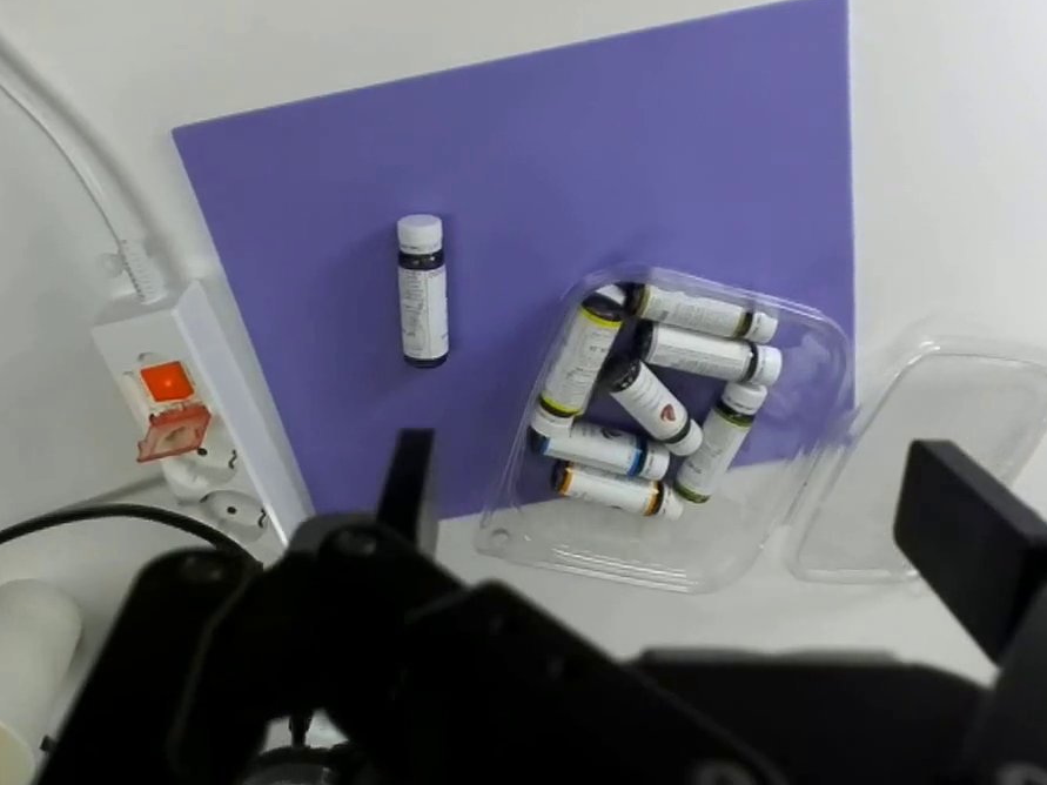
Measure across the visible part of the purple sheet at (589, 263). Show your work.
Real size ≈ 32.4 cm
Edge pixels: (250, 335), (849, 209)
Apparent size = √((849 - 250)² + (335 - 209)²) = 612 px
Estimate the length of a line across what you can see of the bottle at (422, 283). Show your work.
Real size ≈ 8.1 cm
Edge pixels: (419, 214), (426, 366)
Apparent size = √((426 - 419)² + (366 - 214)²) = 152 px
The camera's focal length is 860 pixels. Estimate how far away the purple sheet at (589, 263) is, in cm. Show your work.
Depth = focal length · real size / apparent size = 860 · 32.4 / 612 = 45.5 cm
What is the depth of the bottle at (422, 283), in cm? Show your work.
Depth = focal length · real size / apparent size = 860 · 8.1 / 152 = 45.8 cm
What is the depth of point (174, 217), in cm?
43.5
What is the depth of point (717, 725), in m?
0.08
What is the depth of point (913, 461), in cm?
15.8
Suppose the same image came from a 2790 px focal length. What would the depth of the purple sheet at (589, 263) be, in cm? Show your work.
Depth = focal length · real size / apparent size = 2790 · 32.4 / 612 = 147.7 cm
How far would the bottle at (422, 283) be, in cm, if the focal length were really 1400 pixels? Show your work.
Depth = focal length · real size / apparent size = 1400 · 8.1 / 152 = 74.6 cm
